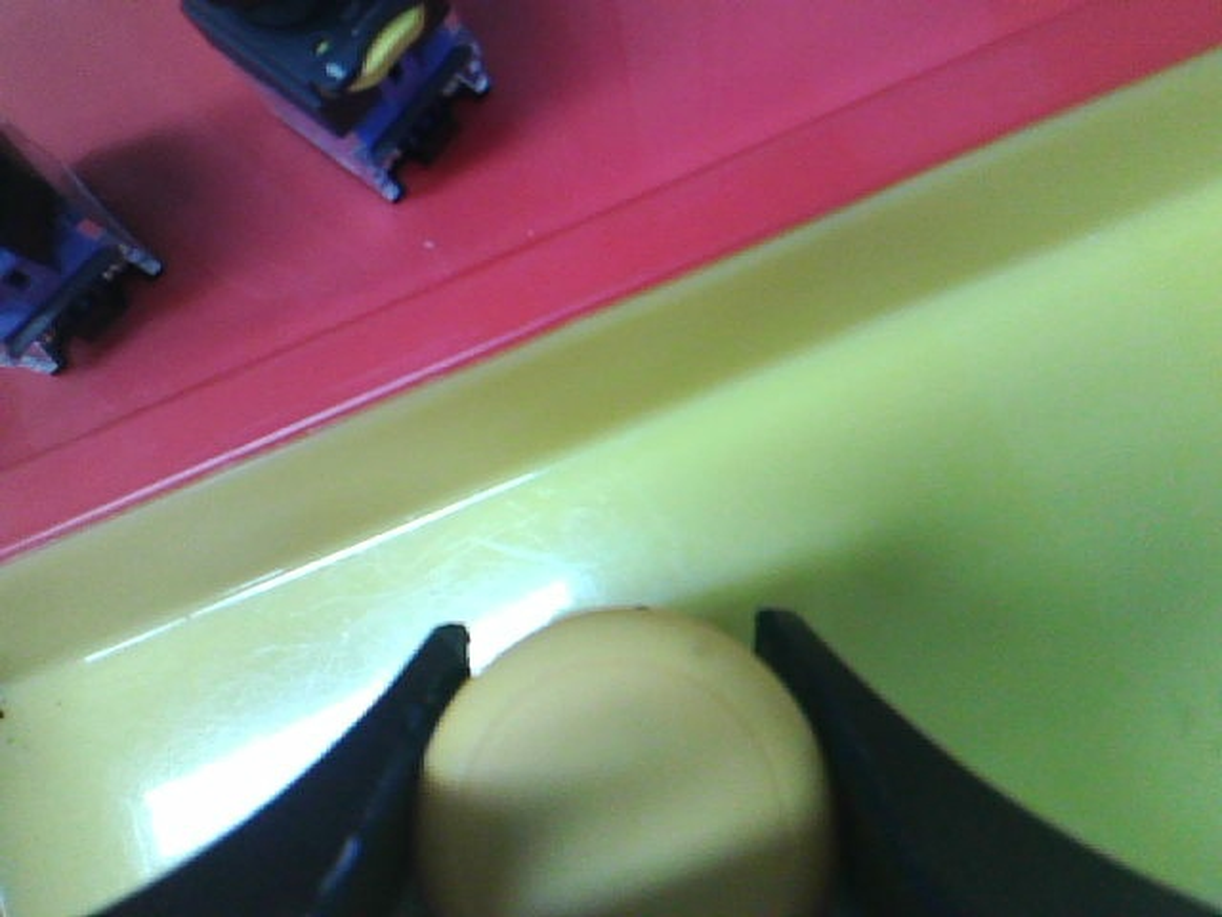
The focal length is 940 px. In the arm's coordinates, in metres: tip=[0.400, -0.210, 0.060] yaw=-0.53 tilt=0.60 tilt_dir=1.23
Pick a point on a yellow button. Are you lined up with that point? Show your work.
Yellow button: at (627, 774)
Going straight down, the gripper lands at: (629, 694)
Gap right in the picture ≈ 0.004 m
Gap up in the picture ≈ -0.006 m
Picture right, in the arm's axes = (cos(yaw), sin(yaw)) = (cos(-0.53), sin(-0.53)) = (0.863, -0.506)
Picture up, in the arm's axes = (-sin(yaw), cos(yaw)) = (0.506, 0.863)
Move = gap right × picture right + gap up × picture up = 0.004 × (0.863, -0.506) + (-0.006) × (0.506, 0.863) = (0.000, -0.007) m
New position = tip + move = (0.400, -0.210) + (0.000, -0.007) = (0.400, -0.217) m
Length of the move = √(0.000² + (-0.007)²) = 0.007 m
Lined up (within 0.02 m)? 0.007 < 0.02, so yes
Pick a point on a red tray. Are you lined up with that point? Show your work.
Red tray: at (631, 134)
Going straight down, the gripper lands at: (629, 694)
Gap right in the picture ≈ -0.002 m
Gap up in the picture ≈ 0.100 m
Picture right, in the arm's axes = (cos(yaw), sin(yaw)) = (cos(-0.53), sin(-0.53)) = (0.863, -0.506)
Picture up, in the arm's axes = (-sin(yaw), cos(yaw)) = (0.506, 0.863)
Move = gap right × picture right + gap up × picture up = -0.002 × (0.863, -0.506) + 0.100 × (0.506, 0.863) = (0.049, 0.087) m
New position = tip + move = (0.400, -0.210) + (0.049, 0.087) = (0.449, -0.123) m
Length of the move = √(0.049² + 0.087²) = 0.100 m
Lined up (within 0.02 m)? 0.100 ≥ 0.02, so no
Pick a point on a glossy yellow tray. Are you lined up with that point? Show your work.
Glossy yellow tray: at (934, 459)
Going straight down, the gripper lands at: (629, 694)
Gap right in the picture ≈ 0.048 m
Gap up in the picture ≈ 0.036 m
Picture right, in the arm's axes = (cos(yaw), sin(yaw)) = (cos(-0.53), sin(-0.53)) = (0.863, -0.506)
Picture up, in the arm's axes = (-sin(yaw), cos(yaw)) = (0.506, 0.863)
Move = gap right × picture right + gap up × picture up = 0.048 × (0.863, -0.506) + 0.036 × (0.506, 0.863) = (0.060, 0.007) m
New position = tip + move = (0.400, -0.210) + (0.060, 0.007) = (0.460, -0.203) m
Length of the move = √(0.060² + 0.007²) = 0.060 m
Lined up (within 0.02 m)? 0.060 ≥ 0.02, so no
